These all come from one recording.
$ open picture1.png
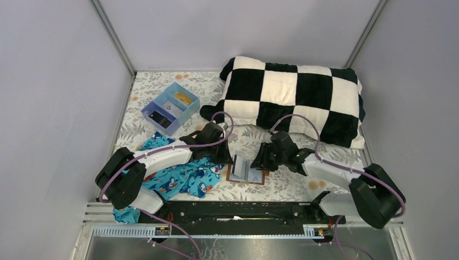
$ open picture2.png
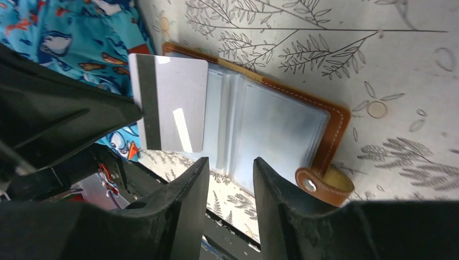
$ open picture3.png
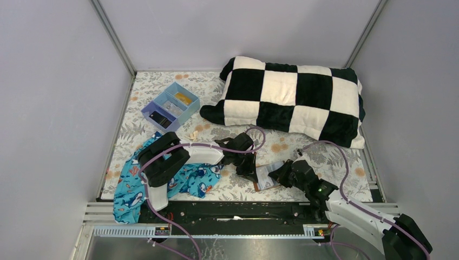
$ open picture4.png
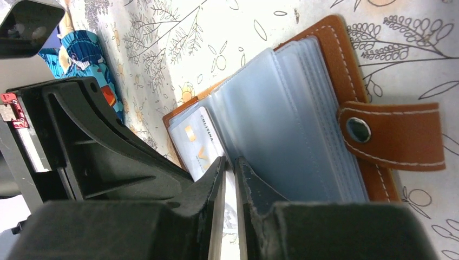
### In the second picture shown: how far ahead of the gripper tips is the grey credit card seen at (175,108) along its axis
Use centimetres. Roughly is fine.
5 cm ahead.

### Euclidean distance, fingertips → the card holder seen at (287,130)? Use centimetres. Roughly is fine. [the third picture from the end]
approx 4 cm

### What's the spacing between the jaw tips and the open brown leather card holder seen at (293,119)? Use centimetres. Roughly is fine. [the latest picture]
Close to 5 cm.

